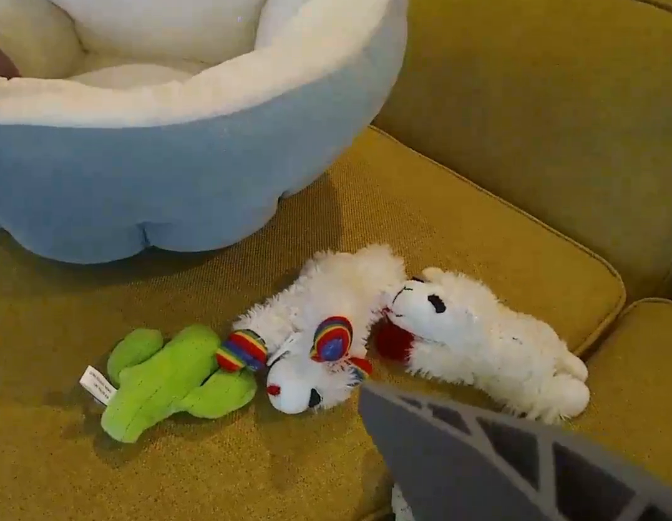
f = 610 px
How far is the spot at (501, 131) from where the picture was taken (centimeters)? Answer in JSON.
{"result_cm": 72.9}
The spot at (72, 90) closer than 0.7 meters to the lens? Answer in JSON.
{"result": true}
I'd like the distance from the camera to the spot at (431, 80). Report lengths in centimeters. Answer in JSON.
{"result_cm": 77.2}
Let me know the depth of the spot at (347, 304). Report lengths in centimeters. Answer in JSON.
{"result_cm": 42.1}
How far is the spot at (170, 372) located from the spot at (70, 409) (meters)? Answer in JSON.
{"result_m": 0.077}
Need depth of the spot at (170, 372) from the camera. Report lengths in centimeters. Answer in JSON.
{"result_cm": 39.1}
